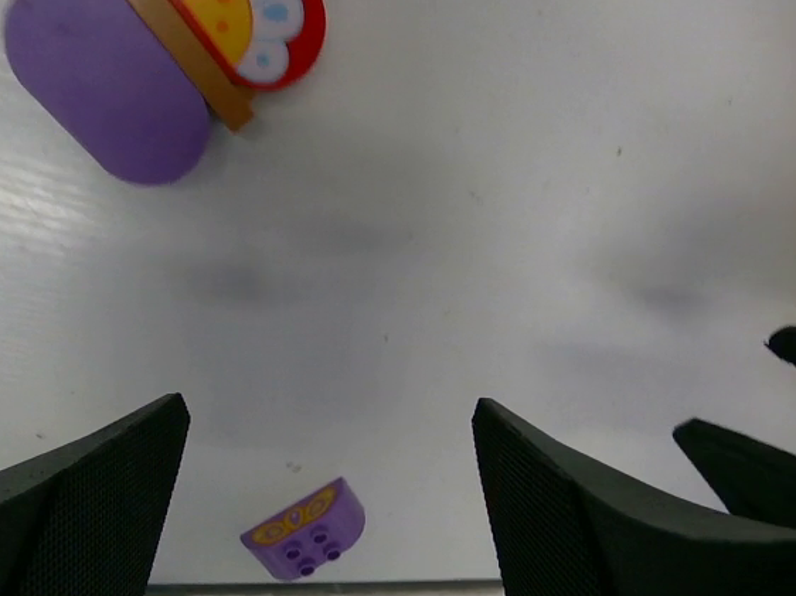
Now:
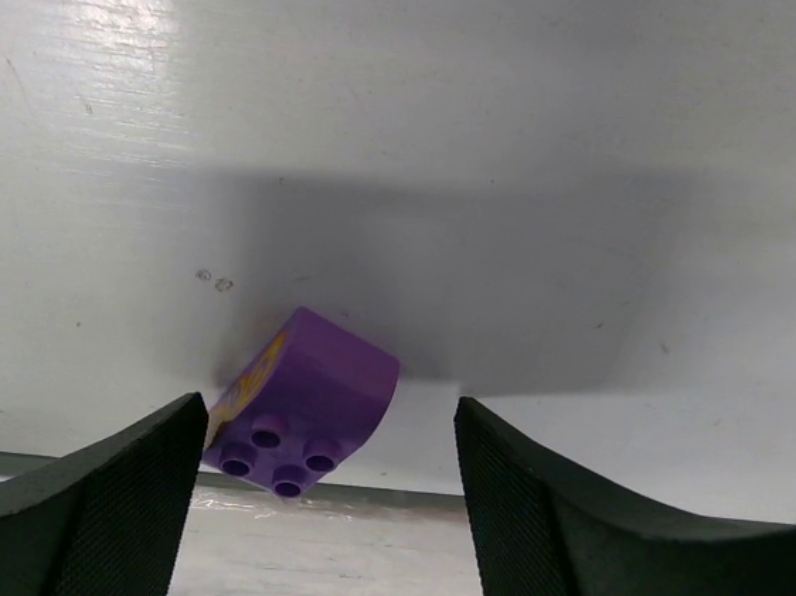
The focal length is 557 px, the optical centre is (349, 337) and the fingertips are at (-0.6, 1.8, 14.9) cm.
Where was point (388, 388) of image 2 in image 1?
[365, 513]
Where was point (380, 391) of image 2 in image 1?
[362, 515]
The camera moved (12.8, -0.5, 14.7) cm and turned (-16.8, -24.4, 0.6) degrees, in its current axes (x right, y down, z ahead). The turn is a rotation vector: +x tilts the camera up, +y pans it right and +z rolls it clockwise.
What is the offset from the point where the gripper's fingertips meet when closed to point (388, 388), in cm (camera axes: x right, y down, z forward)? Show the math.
In image 1: (365, 513)
Lens distortion: small
With the camera's turn undone = (365, 513) rotated by (16.8, 24.4, -0.6) degrees = (617, 350)
Shift in x = 617 - 388 = 229 px
Pixels from centre = 617 - 349 = 268 px
Depth = (focal length · move right - pixels from centre · move ahead) / shift = (557 · 12.8 - 268 · 14.7) / 229 = (7129.6 - 3939.6) / 229 = 3190 / 229 = 13.9 cm
Right of the camera = (x - centre x) · depth / focal length = (388 - 349) · 13.9 / 557 = 1.0 cm
Down from the camera = (y - centre y) · depth / focal length = (388 - 337) · 13.9 / 557 = 1.3 cm
Offset = (right, down, depth) - fingertips = (1.0, 1.3, 13.9) - (-0.6, 1.8, 14.9) = (1.6, -0.5, -1.0) cm
Would closing now pinch that exact spot? maybe
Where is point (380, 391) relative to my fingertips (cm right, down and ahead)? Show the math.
In image 1: (362, 515)
Lens distortion: small
With the camera's turn undone = (362, 515) rotated by (16.8, 24.4, -0.6) degrees = (613, 352)
Shift in x = 613 - 380 = 233 px
Pixels from centre = 613 - 349 = 264 px
Depth = (focal length · move right - pixels from centre · move ahead) / shift = (557 · 12.8 - 264 · 14.7) / 233 = (7129.6 - 3880.8) / 233 = 3248.8 / 233 = 13.9 cm
Right of the camera = (x - centre x) · depth / focal length = (380 - 349) · 13.9 / 557 = 0.8 cm
Down from the camera = (y - centre y) · depth / focal length = (391 - 337) · 13.9 / 557 = 1.3 cm
Offset = (right, down, depth) - fingertips = (0.8, 1.3, 13.9) - (-0.6, 1.8, 14.9) = (1.4, -0.5, -1.0) cm
Would closing now pinch that exact spot? maybe
